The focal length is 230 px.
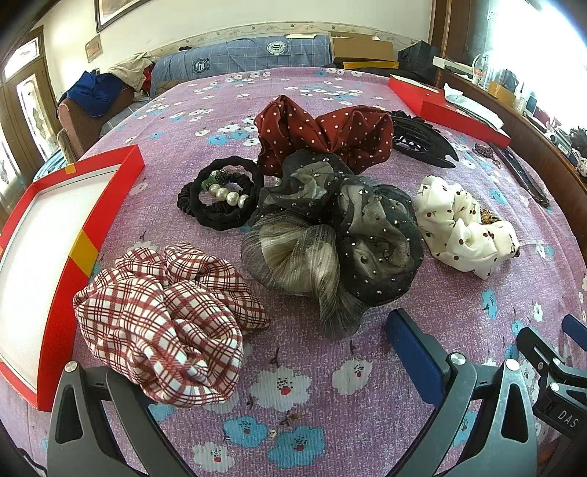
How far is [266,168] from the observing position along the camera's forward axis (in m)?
0.146

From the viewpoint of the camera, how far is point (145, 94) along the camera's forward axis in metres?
1.284

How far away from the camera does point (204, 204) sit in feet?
0.494

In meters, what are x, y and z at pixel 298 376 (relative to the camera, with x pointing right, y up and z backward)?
(0.003, -0.063, -0.095)

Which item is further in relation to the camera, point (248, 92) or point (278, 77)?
point (278, 77)

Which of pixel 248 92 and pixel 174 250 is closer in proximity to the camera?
pixel 174 250

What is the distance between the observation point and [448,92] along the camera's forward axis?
0.327m

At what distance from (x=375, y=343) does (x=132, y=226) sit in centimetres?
19.4

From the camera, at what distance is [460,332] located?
0.102 m

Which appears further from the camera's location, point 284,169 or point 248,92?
point 248,92

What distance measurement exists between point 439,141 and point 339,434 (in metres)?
0.263

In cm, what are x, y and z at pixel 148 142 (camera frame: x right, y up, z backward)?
(-20.3, 14.5, -24.7)

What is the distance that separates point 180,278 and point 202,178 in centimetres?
8.8

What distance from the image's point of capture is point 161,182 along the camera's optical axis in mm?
186

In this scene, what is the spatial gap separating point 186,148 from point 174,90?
400 millimetres

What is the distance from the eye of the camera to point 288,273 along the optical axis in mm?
103

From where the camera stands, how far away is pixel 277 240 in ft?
0.347
